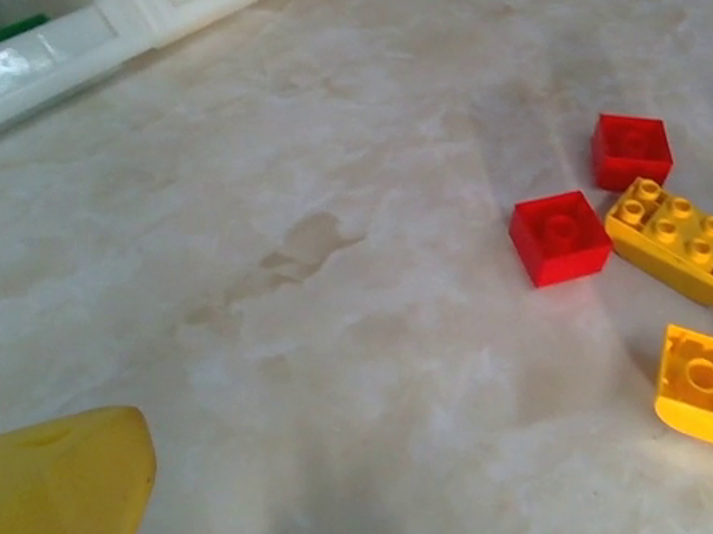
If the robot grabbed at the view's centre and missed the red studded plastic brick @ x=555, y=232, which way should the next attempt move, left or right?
right

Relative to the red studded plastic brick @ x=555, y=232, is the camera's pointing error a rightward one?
no

